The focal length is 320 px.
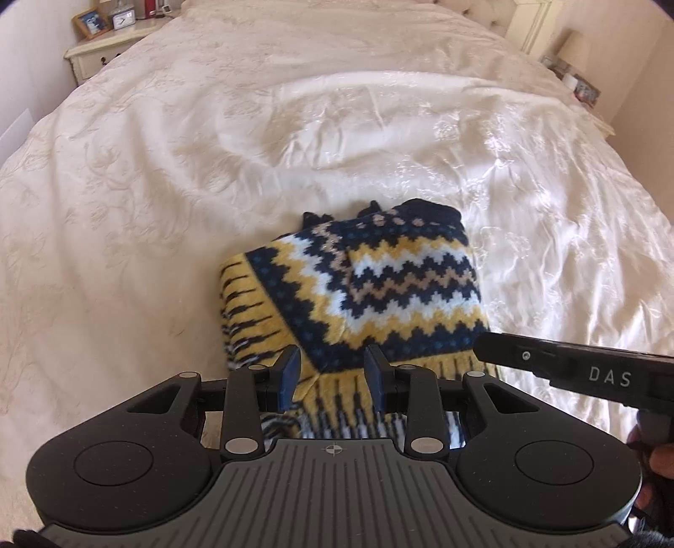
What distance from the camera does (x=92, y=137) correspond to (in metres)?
0.322

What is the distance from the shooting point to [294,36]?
2.043 ft

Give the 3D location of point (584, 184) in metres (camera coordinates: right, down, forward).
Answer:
(0.526, -0.204, 0.476)

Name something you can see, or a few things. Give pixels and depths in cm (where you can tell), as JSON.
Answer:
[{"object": "nightstand", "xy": [105, 50]}, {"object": "cream embroidered bedspread", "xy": [168, 189], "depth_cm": 29.8}, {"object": "small clock", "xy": [123, 18]}, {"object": "small knitted sweater", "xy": [362, 290]}]

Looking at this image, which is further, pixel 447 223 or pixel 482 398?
pixel 447 223

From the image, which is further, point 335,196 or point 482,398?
point 335,196

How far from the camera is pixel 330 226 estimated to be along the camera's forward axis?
0.264 meters

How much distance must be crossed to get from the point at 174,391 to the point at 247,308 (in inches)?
5.63

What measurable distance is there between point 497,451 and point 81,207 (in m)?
0.401

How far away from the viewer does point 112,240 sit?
10.11 inches

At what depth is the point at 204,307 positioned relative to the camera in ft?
0.795

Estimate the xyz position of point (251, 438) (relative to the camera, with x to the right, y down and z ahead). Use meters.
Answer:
(-0.019, 0.036, 0.064)

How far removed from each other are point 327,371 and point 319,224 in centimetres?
13.6

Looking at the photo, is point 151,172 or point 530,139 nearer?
point 151,172

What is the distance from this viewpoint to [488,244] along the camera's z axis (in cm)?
34.1

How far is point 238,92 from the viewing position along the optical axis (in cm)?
43.2

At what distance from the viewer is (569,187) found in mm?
476

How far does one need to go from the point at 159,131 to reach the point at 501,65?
1.124 m
